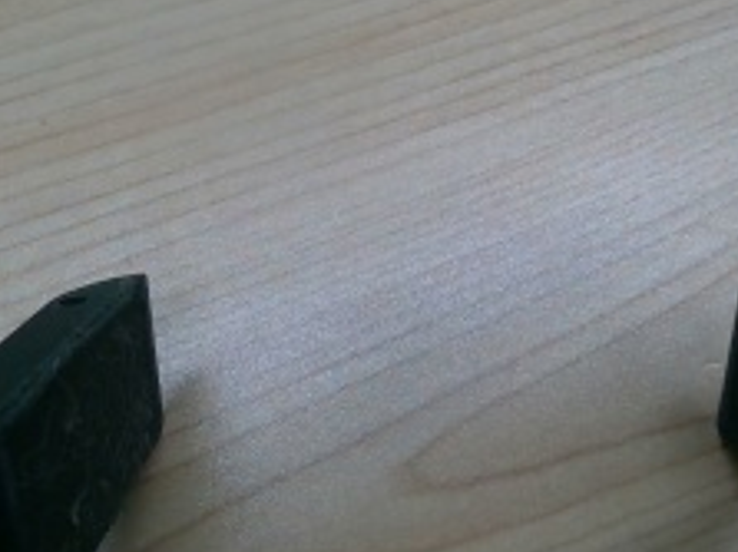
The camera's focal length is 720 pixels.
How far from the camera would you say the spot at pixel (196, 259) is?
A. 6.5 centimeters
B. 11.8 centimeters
B
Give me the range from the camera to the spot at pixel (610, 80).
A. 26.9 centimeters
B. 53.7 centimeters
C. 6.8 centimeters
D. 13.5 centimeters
D
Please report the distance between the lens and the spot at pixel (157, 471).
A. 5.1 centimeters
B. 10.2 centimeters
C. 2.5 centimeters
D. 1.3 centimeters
B
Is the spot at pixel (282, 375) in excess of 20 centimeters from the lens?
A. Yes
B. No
B
